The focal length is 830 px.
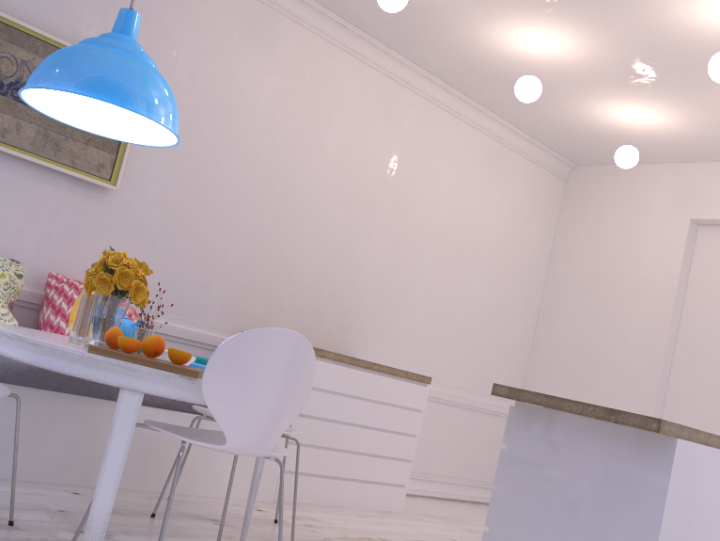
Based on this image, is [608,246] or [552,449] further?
[608,246]

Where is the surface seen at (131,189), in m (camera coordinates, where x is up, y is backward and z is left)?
(0.44, -4.49, 1.25)

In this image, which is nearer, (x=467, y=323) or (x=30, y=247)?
(x=30, y=247)

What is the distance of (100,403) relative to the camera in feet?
12.0

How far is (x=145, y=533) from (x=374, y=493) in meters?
2.11

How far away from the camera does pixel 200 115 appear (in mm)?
4757

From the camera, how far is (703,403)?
6146 mm

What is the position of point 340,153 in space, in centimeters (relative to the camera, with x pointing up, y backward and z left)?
(77, -551, 13)

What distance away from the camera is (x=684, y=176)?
258 inches

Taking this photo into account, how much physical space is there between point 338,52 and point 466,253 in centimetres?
191

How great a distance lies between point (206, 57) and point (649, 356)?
3.93 meters

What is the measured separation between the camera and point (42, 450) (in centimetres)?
349

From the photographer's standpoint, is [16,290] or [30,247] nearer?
[16,290]

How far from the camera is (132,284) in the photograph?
8.84 feet

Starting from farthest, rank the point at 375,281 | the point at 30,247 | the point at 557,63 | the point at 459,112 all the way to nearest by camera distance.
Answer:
the point at 459,112
the point at 375,281
the point at 557,63
the point at 30,247

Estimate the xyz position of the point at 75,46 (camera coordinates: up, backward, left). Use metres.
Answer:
(0.75, -2.75, 0.95)

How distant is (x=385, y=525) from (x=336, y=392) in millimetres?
765

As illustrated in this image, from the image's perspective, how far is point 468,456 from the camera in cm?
666

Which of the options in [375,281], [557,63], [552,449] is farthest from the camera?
[375,281]

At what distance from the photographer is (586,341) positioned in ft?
22.2

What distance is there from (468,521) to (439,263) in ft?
6.14

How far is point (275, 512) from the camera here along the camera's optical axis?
152 inches

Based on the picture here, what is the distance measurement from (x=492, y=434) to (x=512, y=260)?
143 cm
